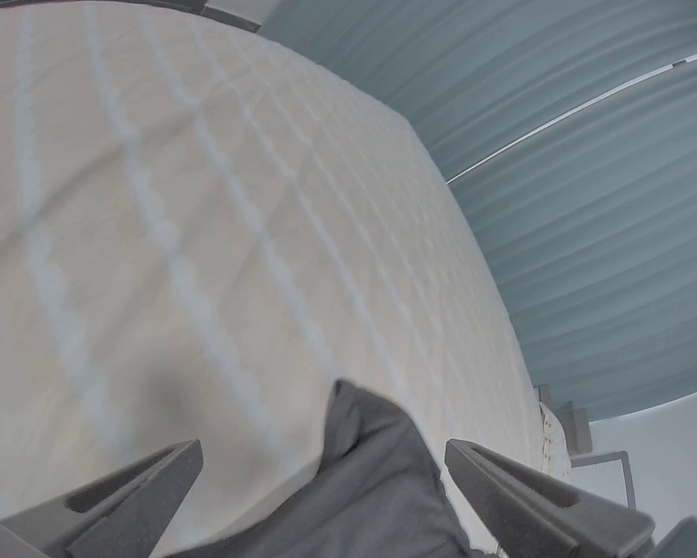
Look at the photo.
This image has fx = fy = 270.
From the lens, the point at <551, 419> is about 102.1 centimeters away.
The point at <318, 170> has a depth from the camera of 32.6 centimeters.
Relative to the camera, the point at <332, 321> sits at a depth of 23.4 centimeters.
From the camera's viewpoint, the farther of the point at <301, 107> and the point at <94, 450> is the point at <301, 107>.
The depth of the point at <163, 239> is 14.9 centimeters.
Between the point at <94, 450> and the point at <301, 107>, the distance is 46.1 centimeters.
